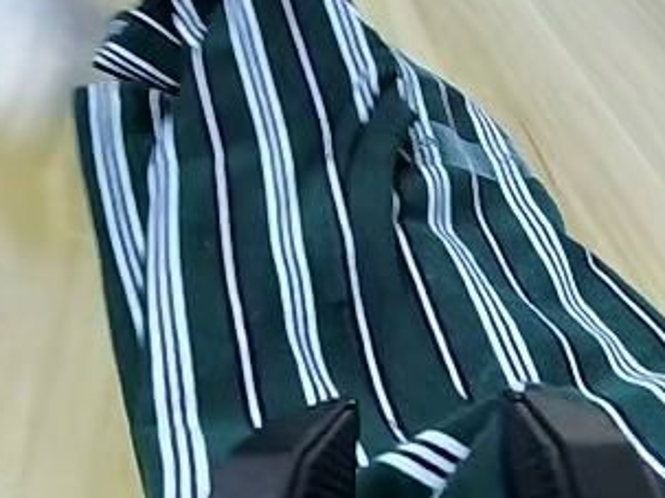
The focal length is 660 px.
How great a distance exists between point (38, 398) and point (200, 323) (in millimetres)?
42

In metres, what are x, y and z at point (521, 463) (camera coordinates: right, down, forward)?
(0.024, 0.028, 0.081)

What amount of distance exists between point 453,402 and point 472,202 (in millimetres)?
86

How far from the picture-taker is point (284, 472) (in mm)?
75

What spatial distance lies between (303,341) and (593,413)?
105 millimetres

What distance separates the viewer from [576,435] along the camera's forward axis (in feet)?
0.24

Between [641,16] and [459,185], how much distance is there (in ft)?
0.86

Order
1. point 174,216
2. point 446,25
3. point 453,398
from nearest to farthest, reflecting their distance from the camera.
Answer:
1. point 453,398
2. point 174,216
3. point 446,25

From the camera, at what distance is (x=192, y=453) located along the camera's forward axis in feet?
0.54

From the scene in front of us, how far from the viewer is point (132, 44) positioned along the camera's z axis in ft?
0.88

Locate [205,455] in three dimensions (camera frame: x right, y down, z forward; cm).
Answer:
(-3.0, 4.9, 16.1)

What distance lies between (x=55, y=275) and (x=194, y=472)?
7.9cm

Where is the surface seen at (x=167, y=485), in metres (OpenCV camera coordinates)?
(-0.038, 0.056, 0.160)

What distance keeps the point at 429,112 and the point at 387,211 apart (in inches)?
2.40

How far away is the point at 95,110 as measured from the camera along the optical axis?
0.25 metres

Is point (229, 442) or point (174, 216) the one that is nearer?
point (229, 442)

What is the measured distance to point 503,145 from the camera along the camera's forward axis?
0.27 metres

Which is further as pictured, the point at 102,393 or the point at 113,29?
the point at 113,29

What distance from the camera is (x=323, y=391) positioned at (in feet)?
0.54

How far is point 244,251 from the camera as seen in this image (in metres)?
0.20

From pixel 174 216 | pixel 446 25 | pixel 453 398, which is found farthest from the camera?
pixel 446 25

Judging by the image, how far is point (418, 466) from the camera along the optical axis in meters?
0.10
